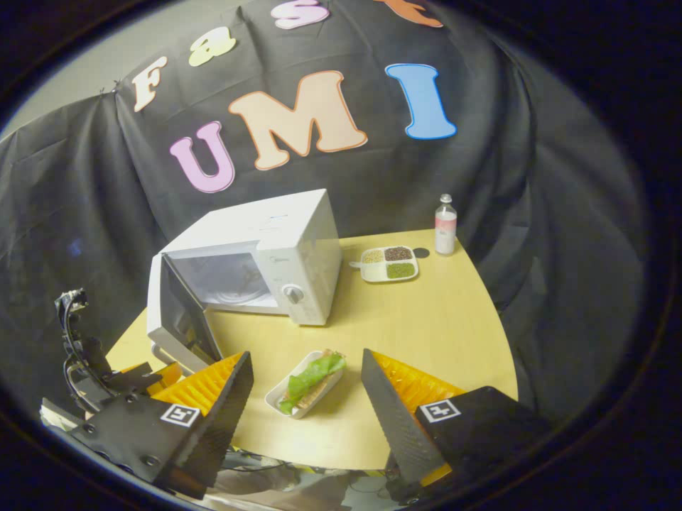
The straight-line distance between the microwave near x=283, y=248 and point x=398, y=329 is 0.298 m.
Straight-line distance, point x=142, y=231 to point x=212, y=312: 0.688 m.
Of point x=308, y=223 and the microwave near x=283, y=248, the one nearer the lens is the microwave near x=283, y=248.
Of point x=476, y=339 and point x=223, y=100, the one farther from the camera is point x=223, y=100.
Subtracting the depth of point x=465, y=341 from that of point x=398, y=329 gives 0.072 m.
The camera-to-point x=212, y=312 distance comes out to 0.583 m.
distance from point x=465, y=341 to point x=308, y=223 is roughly 0.410 m
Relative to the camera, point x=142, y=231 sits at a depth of 0.777 m.
